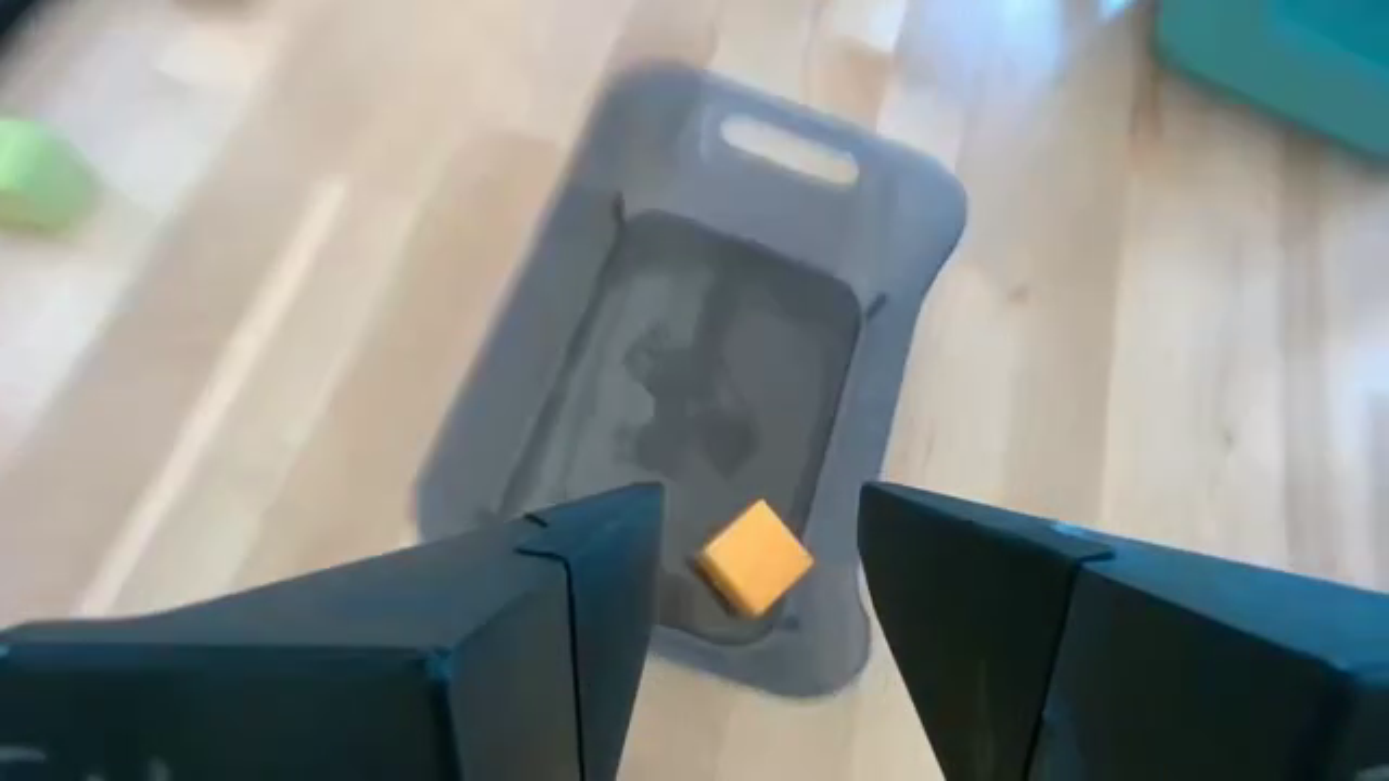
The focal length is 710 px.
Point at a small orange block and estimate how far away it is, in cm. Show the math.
Location: (754, 560)
Edges: (720, 591), (788, 531)
Span in the image = √((788 − 720)² + (591 − 531)²) = 91 px
Actual span ≈ 3.4 cm
Distance = focal length × actual span / span in the image = 710 × 3.4 / 91 = 26.5 cm
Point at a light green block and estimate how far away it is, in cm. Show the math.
Location: (46, 174)
Edges: (47, 131), (47, 228)
Span in the image = 228 − 131 = 97 px
Actual span ≈ 3.8 cm
Distance = focal length × actual span / span in the image = 710 × 3.8 / 97 = 27.8 cm
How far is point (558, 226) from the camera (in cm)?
32.5
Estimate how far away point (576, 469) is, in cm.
28.9
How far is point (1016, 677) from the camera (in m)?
0.07
